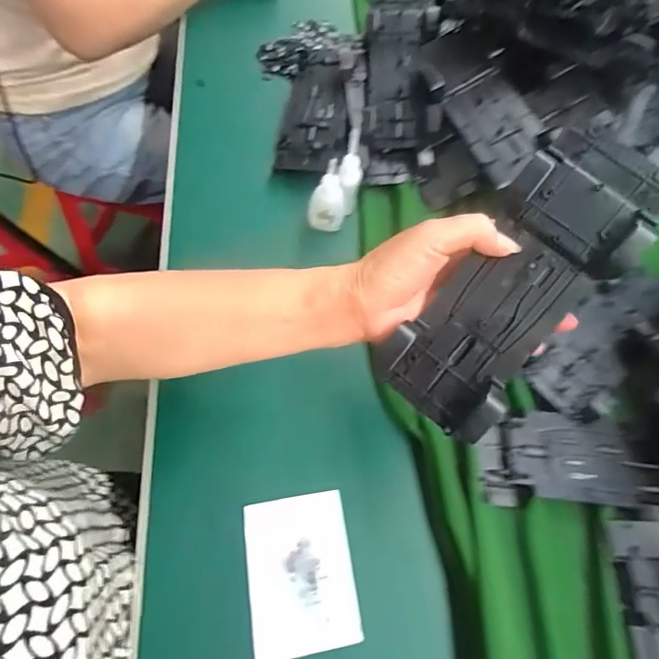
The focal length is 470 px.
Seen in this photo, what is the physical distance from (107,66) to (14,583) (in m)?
0.737

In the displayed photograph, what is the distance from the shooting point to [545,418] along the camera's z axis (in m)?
0.385

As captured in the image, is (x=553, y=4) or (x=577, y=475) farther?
(x=553, y=4)

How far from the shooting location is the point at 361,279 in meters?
0.283

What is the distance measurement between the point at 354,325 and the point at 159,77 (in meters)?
0.693

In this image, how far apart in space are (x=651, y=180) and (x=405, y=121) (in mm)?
291

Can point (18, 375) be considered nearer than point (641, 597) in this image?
Yes

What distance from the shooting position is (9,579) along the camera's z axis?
0.725ft

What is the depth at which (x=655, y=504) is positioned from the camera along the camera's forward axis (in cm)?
37.7

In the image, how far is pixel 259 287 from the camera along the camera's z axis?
306 mm

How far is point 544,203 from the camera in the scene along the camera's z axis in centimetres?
26.7

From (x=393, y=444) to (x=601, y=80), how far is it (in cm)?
39.3

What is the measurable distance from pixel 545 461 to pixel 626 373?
0.121 m

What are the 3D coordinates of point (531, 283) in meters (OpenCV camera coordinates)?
(0.123, -0.028, 0.280)

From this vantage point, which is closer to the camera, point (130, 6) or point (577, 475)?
point (577, 475)

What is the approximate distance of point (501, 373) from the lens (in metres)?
0.290

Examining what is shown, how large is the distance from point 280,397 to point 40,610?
215 millimetres

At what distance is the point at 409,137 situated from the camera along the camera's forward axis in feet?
1.576

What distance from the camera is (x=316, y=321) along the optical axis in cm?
30.2

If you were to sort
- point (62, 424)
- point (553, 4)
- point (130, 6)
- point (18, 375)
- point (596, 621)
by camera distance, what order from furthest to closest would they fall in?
point (130, 6)
point (553, 4)
point (596, 621)
point (62, 424)
point (18, 375)

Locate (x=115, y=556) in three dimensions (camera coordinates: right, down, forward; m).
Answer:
(-0.145, 0.154, 0.331)

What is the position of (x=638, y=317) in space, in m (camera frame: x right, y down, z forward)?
(0.295, -0.011, 0.434)

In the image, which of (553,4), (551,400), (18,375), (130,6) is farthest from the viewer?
(130,6)
